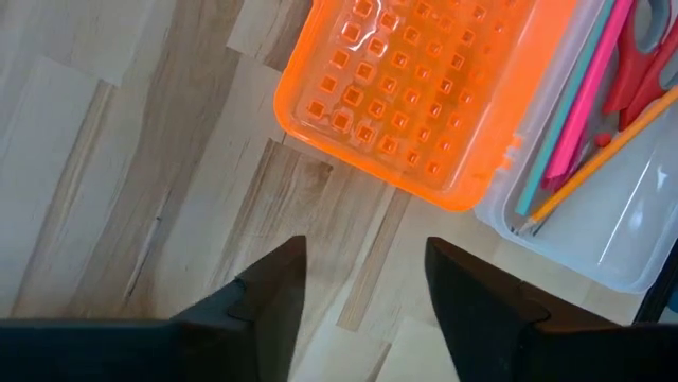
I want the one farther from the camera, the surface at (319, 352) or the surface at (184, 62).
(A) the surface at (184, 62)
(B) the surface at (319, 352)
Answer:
B
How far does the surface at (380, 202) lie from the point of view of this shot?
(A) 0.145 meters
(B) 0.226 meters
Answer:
B
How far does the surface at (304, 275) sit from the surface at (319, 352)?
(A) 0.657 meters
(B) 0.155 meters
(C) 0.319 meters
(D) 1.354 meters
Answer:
B
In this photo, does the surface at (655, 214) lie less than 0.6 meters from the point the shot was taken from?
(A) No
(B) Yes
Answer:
B
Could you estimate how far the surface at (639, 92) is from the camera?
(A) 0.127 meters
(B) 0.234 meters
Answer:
B
